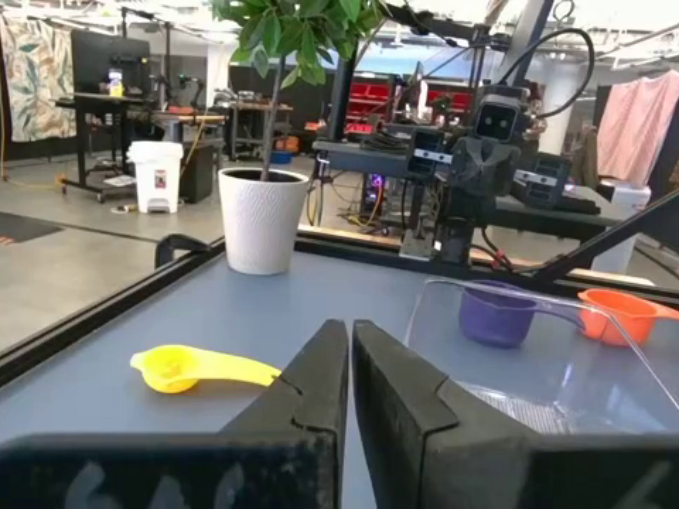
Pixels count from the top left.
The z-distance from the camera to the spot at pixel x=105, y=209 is 3.97 metres.
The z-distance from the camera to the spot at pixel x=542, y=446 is 0.04 metres.
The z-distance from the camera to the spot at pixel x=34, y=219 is 3.49 metres.
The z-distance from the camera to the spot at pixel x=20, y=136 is 5.20 metres.
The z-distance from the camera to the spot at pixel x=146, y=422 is 0.35 metres.
